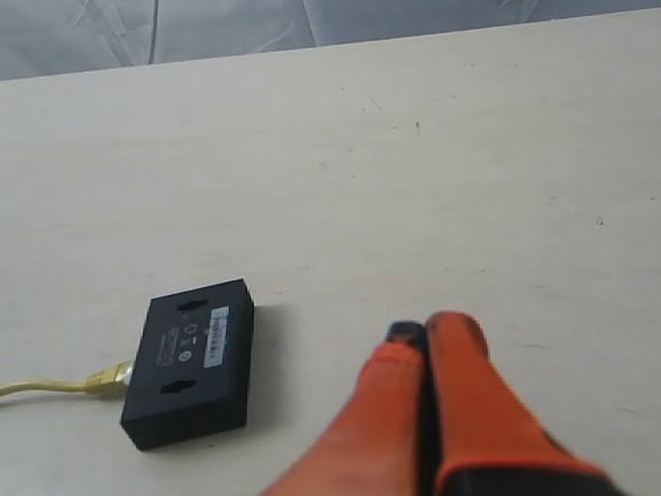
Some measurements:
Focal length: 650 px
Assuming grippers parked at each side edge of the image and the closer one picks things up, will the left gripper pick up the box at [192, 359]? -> Yes
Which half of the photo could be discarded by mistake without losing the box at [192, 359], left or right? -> Right
